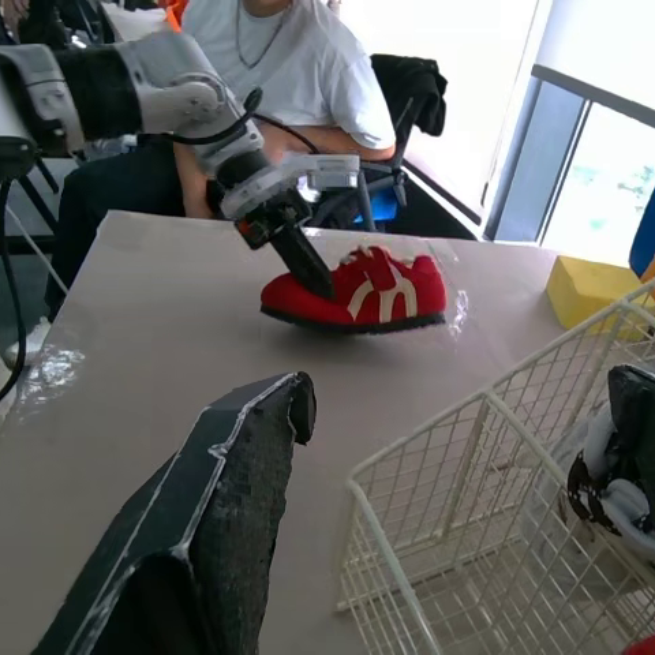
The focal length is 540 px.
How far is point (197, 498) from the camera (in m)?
0.06
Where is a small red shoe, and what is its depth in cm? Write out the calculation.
Location: (384, 294)
Opposite edges: (262, 293), (443, 286)
Size in the image = √((443 − 262)² + (293 − 286)²) = 181 px
True size ≈ 15.6 cm
Depth = focal length × true size / size in the image = 540 × 15.6 / 181 = 46.5 cm
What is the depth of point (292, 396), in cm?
9.8
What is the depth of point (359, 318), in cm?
45.7
